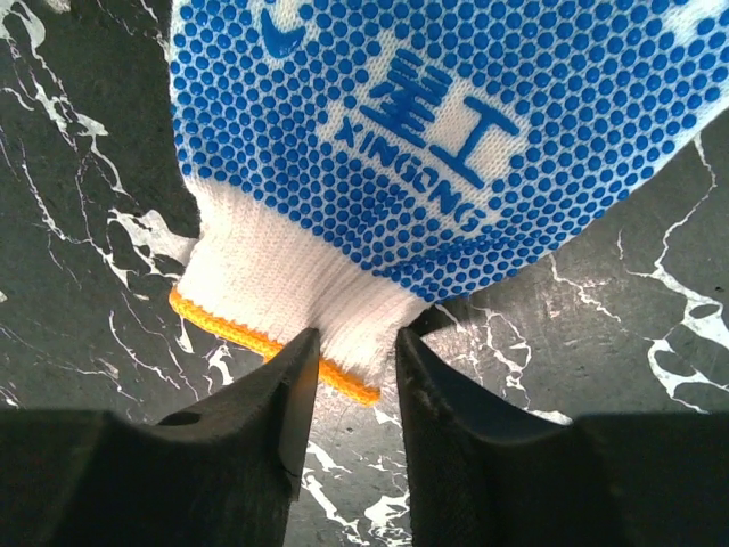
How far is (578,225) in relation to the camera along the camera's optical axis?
0.386 ft

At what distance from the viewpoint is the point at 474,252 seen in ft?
0.409

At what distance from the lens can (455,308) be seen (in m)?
0.144

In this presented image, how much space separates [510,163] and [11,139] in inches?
6.05

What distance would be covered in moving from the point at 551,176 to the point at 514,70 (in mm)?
27

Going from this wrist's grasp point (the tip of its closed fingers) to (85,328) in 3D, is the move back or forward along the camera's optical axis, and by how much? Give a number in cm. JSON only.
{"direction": "forward", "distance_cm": 2.6}

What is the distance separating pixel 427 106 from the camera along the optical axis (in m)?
0.107

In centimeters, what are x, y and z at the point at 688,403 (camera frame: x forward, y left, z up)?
(14.6, -10.7, -4.1)

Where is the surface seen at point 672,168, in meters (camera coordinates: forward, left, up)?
(0.114, -0.080, 0.029)

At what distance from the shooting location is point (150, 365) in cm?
17.8

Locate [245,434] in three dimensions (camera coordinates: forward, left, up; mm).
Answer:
(63, 17, -22)

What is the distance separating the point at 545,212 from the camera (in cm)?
11.6

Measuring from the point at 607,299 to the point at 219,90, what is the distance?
4.90 inches

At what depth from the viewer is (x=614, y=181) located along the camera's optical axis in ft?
0.363

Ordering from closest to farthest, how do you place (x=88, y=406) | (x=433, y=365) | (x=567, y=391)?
(x=433, y=365) < (x=567, y=391) < (x=88, y=406)

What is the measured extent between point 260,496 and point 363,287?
0.073m

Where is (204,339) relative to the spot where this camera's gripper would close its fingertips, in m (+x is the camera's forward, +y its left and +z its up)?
(0.018, 0.058, -0.003)

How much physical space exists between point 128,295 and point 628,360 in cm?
17.4

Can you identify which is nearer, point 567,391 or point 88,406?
point 567,391

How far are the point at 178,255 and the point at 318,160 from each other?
66mm

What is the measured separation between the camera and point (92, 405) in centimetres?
19.6

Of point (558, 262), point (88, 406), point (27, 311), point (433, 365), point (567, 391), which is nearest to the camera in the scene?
point (433, 365)

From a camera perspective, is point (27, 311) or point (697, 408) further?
point (27, 311)

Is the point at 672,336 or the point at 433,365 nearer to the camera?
the point at 433,365

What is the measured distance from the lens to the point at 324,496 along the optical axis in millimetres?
198

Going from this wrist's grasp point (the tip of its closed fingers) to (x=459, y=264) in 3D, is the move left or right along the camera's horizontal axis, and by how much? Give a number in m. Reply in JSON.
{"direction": "right", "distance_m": 0.029}

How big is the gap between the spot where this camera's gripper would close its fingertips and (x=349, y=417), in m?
0.042
